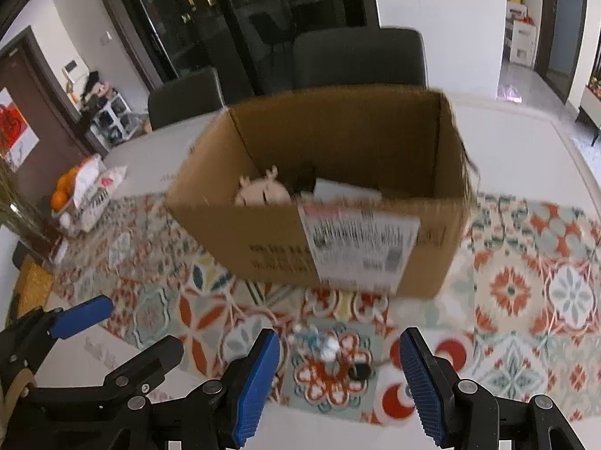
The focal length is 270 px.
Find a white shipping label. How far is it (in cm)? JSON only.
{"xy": [357, 244], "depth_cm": 19.6}
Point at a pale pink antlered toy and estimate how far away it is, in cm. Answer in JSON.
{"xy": [264, 189], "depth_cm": 27.8}
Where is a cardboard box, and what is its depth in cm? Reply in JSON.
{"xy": [335, 226], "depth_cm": 18.1}
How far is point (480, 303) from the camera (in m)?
0.258
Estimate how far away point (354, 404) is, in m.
0.234
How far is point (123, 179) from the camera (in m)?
0.551
